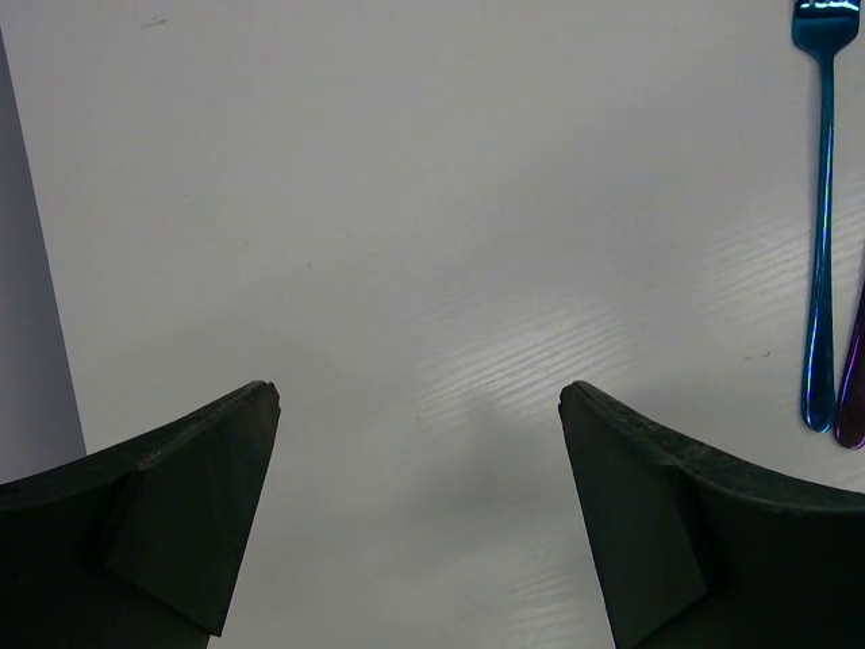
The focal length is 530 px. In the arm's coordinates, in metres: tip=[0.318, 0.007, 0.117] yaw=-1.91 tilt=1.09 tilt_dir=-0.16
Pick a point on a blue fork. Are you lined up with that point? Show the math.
Blue fork: pixel (825, 26)
Spot straight below the gripper: (498, 403)
Error right in the image ≈ 0.145 m
Error up in the image ≈ 0.154 m
Image right, in the arm's axes = (cos(yaw), sin(yaw)) = (cos(-1.91), sin(-1.91)) = (-0.333, -0.943)
Image up, in the arm's axes = (-sin(yaw), cos(yaw)) = (0.943, -0.333)
Move = error right * image right + error up * image up = 0.145 * (-0.333, -0.943) + 0.154 * (0.943, -0.333) = (0.097, -0.188) m
Target = tip + move = (0.318, 0.007) + (0.097, -0.188) = (0.415, -0.181) m
Distance to move = sqrt(0.097^2 + (-0.188)^2) = 0.212 m
Lined up (within 0.02 m)? 0.212 >= 0.02, so no
